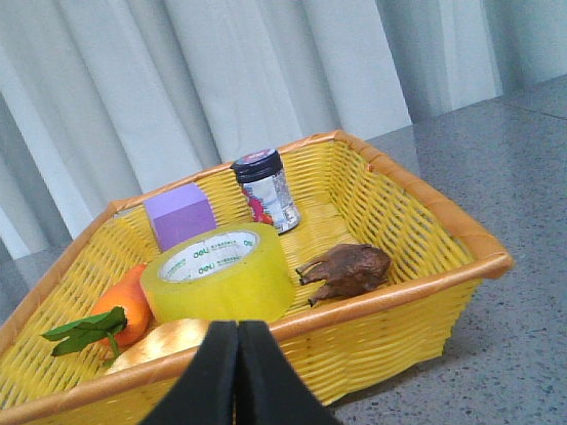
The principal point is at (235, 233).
Q1. Estimate the camera-relative 3D coordinates of the small jar. Units: inches. Axes: x right, y up, z backward.
A1. (0.9, 2.3, -18.6)

Q2. how far is the tape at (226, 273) from the camera along each axis (x right, y up, z backward)? give three numbers in inches.
A2. (-0.2, -1.1, -13.3)

